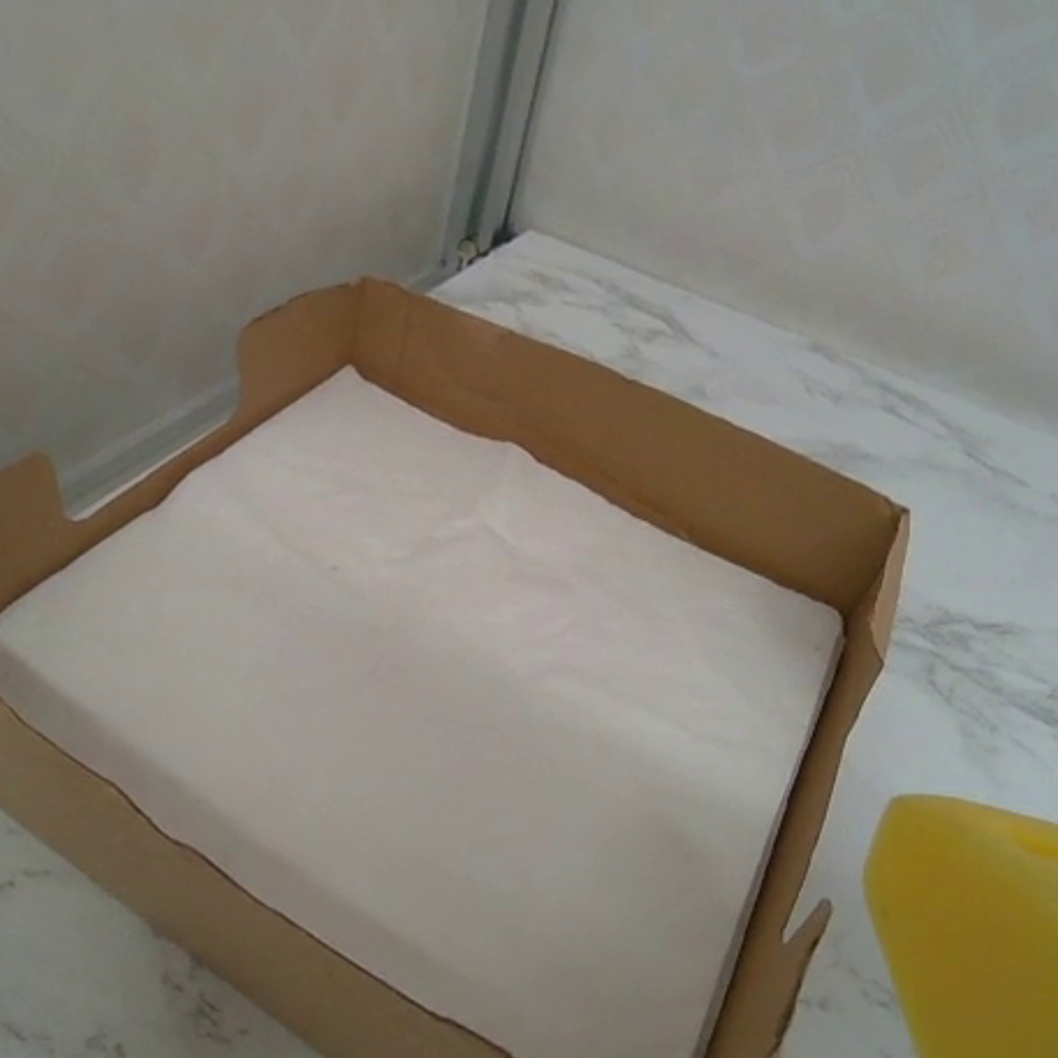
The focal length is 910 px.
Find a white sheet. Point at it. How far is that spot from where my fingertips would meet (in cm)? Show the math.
Where the fingertips would meet: pixel (415, 834), depth ≈ 9.5 cm
White sheet: pixel (473, 718), depth ≈ 24.1 cm
Forward = object depth − fingertip depth = 24.1 − 9.5 = 14.6 cm
Right of the fingertips ≈ 1.7 cm
Down from the fingertips ≈ 1.5 cm
Total distance = √(forward² + right² + down²) = √(14.6² + 1.7² + 1.5²) = 14.8 cm
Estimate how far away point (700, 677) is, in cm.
26.5
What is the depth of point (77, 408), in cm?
35.4
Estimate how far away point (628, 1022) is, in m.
0.192
